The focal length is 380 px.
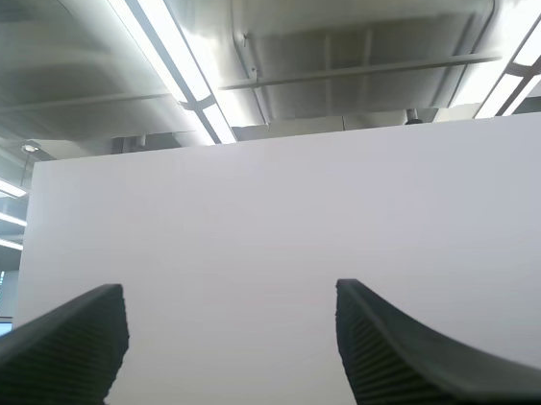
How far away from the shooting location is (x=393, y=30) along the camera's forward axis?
6.556 feet

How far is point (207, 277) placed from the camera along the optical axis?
538mm

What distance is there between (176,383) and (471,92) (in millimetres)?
2667

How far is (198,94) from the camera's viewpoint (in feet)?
7.324

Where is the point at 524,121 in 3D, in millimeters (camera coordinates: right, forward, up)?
(362, 529, 116)

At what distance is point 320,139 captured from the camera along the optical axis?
1.896 feet

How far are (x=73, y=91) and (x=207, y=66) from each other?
98.2cm

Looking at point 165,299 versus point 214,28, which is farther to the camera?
point 214,28

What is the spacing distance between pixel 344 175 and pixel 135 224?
0.331m

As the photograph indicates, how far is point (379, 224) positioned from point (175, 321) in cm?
31.7

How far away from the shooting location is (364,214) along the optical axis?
52.5cm

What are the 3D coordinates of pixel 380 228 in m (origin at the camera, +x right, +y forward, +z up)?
(0.151, 0.514, -0.036)

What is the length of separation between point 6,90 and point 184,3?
4.611 ft

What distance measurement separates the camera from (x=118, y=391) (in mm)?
512

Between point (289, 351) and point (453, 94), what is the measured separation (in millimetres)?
2550

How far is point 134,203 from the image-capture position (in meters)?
0.599

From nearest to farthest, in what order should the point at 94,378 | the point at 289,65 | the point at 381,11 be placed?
1. the point at 94,378
2. the point at 381,11
3. the point at 289,65

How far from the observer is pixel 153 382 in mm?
506

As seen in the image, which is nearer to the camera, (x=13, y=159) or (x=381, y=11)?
(x=381, y=11)

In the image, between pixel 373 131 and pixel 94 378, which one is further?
pixel 373 131

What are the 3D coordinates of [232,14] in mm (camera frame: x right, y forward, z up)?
(-213, 2068, 1040)

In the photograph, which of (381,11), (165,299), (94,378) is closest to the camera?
(94,378)

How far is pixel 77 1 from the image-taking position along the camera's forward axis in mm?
2021
